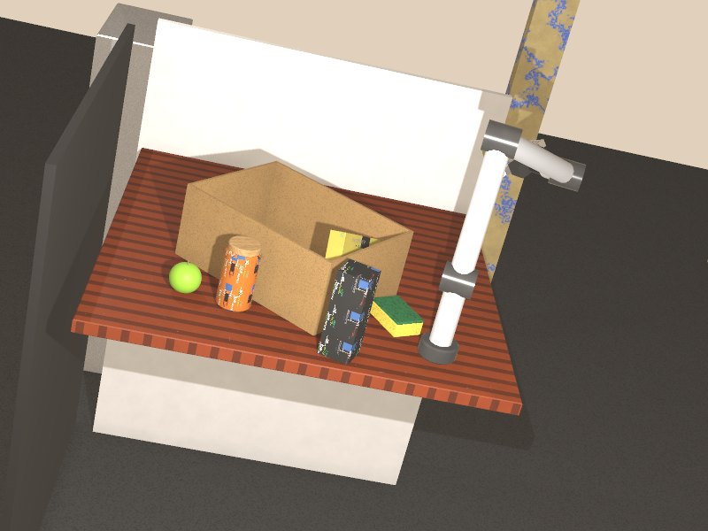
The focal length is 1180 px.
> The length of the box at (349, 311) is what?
0.20 m
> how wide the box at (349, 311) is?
0.08 m
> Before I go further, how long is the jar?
0.16 m
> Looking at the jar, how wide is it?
0.07 m
